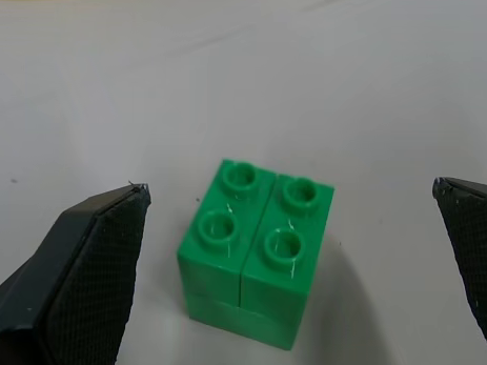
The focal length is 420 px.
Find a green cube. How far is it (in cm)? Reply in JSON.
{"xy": [212, 251], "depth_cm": 9.7}
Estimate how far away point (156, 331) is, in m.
0.117
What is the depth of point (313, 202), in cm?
10.4
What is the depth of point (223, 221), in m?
0.102
